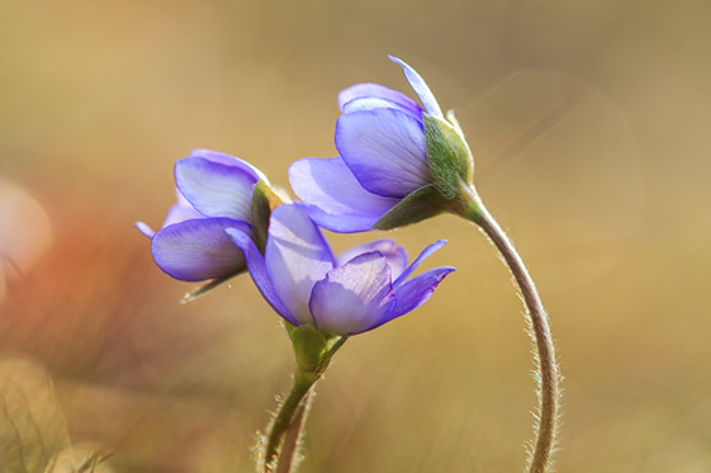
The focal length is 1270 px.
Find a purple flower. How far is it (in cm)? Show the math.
Position in the image: (333, 279)
Endpoints: (231, 237), (427, 297)
Span in the image = sqrt((427 - 231)^2 + (297 - 237)^2) = 205 px
Real span: about 2.1 cm
Distance = focal length * real span / span in the image = 1270 * 2.1 / 205 = 13.0 cm
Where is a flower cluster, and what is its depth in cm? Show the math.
Position in the image: (332, 199)
Endpoints: (166, 271), (470, 160)
Span in the image = sqrt((470 - 166)^2 + (271 - 160)^2) = 324 px
Real span: about 3.6 cm
Distance = focal length * real span / span in the image = 1270 * 3.6 / 324 = 14.1 cm
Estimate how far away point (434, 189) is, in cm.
14.0
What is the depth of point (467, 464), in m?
0.205
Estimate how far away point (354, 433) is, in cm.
20.9
